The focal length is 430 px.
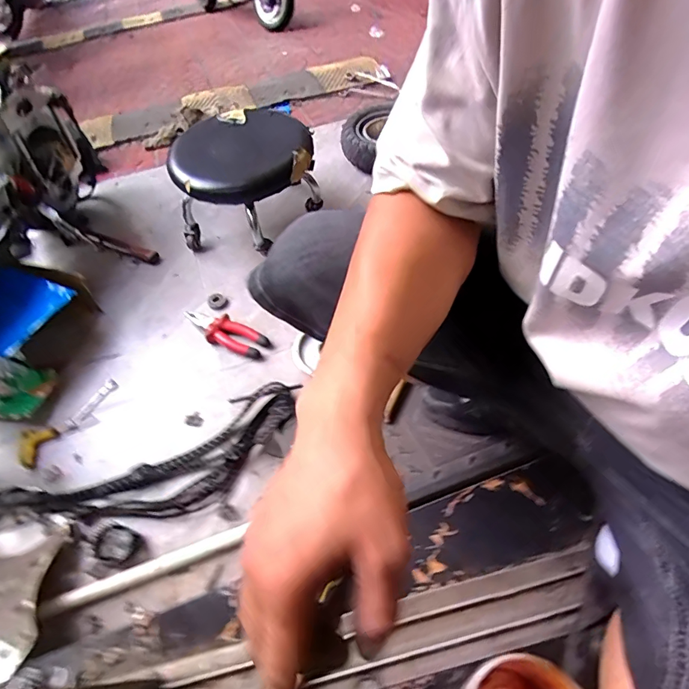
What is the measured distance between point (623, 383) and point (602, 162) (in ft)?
0.399

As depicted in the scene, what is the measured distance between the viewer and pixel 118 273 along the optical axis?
1024mm

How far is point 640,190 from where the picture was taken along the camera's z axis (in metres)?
0.207

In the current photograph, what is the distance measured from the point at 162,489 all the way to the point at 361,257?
0.573 metres

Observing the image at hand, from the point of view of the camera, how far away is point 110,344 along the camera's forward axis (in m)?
0.903

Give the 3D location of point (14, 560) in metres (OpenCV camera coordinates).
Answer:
(-0.476, 0.312, 0.623)

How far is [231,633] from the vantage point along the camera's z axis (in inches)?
20.86

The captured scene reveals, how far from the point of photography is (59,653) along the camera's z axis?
52.5 centimetres

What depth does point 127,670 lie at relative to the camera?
0.519 metres

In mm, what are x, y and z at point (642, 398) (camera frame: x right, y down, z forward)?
(162, 29, 237)

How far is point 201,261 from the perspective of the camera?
1001 millimetres

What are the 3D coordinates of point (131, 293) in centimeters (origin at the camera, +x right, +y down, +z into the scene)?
(-48.2, -11.5, 97.6)

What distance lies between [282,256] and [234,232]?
74.4 centimetres

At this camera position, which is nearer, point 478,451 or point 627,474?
point 627,474

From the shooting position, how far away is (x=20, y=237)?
3.569 ft

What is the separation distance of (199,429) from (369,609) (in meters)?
0.619

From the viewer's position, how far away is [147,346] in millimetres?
890

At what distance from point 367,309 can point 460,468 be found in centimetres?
42.4

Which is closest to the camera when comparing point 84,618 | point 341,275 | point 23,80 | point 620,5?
point 620,5

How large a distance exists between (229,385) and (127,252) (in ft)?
1.677

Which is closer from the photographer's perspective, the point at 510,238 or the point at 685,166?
the point at 685,166

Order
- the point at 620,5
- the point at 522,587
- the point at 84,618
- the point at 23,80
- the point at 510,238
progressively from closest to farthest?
1. the point at 620,5
2. the point at 510,238
3. the point at 522,587
4. the point at 84,618
5. the point at 23,80

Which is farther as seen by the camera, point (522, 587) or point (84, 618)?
point (84, 618)
